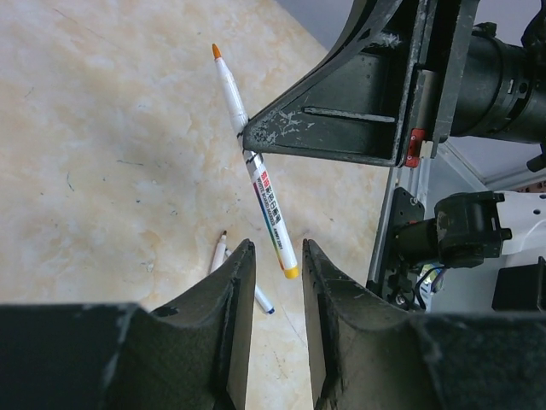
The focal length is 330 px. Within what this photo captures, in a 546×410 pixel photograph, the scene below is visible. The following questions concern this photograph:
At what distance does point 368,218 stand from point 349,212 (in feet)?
0.13

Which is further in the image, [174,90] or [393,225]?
[393,225]

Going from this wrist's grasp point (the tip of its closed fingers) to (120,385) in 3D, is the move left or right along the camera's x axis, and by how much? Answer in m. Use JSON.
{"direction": "left", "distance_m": 0.016}

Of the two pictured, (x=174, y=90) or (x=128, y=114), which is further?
(x=174, y=90)

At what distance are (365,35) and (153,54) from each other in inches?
11.34

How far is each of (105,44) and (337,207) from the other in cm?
33.5

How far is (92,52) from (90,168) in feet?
0.41

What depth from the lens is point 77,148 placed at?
298 millimetres

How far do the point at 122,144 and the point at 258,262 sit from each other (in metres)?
0.18

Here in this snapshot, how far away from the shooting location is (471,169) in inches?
28.61

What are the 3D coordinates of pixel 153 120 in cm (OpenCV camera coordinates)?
(-12.9, -9.0, 34.8)

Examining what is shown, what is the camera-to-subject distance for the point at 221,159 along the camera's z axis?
38.2 centimetres

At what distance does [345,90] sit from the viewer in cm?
17.3

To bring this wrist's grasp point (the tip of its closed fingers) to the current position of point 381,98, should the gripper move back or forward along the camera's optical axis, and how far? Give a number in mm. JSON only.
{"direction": "forward", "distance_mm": 28}

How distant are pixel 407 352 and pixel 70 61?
1.260 feet

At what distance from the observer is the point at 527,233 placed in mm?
372

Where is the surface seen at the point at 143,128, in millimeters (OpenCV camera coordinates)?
(-136, -79, 339)

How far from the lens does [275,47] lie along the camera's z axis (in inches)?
19.26

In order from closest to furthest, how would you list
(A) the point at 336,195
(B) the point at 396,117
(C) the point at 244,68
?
(B) the point at 396,117 < (C) the point at 244,68 < (A) the point at 336,195

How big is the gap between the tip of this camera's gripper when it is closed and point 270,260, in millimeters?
236

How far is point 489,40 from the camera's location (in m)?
0.19

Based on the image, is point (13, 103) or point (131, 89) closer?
point (13, 103)

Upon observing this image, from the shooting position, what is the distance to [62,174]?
0.937 feet

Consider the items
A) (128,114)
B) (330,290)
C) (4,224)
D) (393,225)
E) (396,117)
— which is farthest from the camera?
(393,225)

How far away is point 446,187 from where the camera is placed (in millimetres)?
651

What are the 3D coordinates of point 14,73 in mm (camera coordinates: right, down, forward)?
(-228, -114, 286)

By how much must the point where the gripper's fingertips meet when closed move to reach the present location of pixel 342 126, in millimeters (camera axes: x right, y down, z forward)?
(34, -61, 27)
